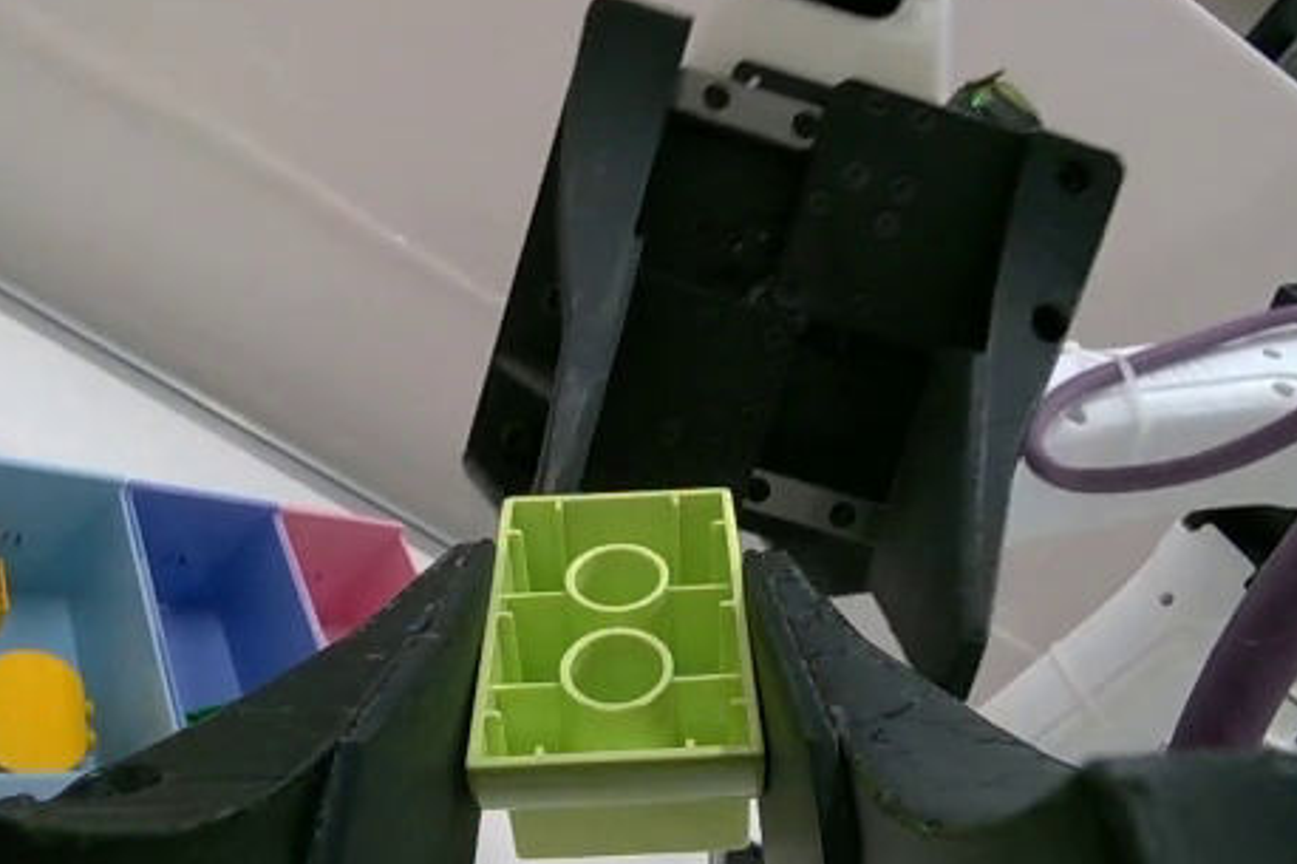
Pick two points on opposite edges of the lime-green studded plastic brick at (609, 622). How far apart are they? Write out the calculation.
Real size: about 4.5 cm
Opposite edges: (605, 497), (619, 854)
Size in the image = sqrt((619 - 605)^2 + (854 - 497)^2) = 357 px
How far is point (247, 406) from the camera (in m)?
0.80
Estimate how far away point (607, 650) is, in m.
0.13
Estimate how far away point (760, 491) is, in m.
0.24
